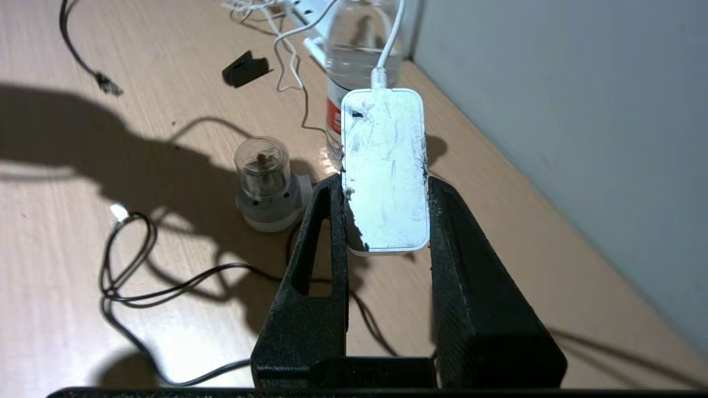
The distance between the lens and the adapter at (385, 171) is 4 inches.
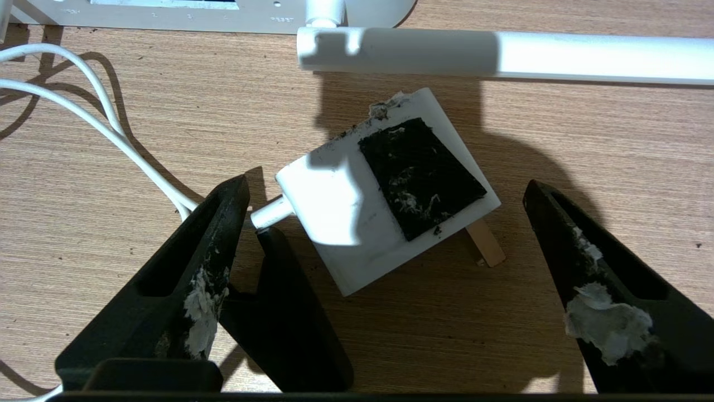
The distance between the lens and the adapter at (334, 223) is 4 inches.
